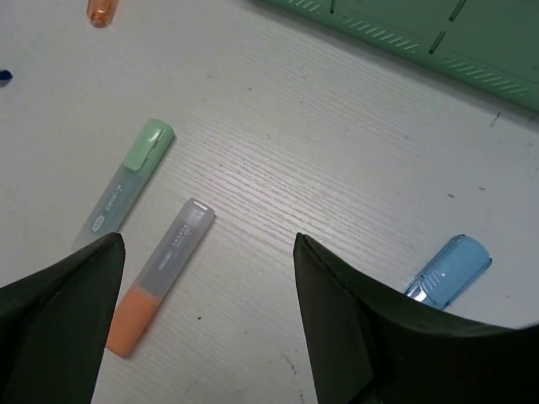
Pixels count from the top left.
<question>Tell me whether the green highlighter at pixel (156, 137) is left or right of the end effector.
A: right
B: left</question>
<answer>B</answer>
<question>Which one's closer to my fingers, the orange highlighter at pixel (137, 307) or the green rack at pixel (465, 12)?
A: the green rack
B: the orange highlighter</question>
<answer>B</answer>
<question>How far off is the green highlighter at pixel (156, 137) from whoever took this picture?
A: 890 millimeters
B: 432 millimeters
C: 620 millimeters
D: 301 millimeters</question>
<answer>D</answer>
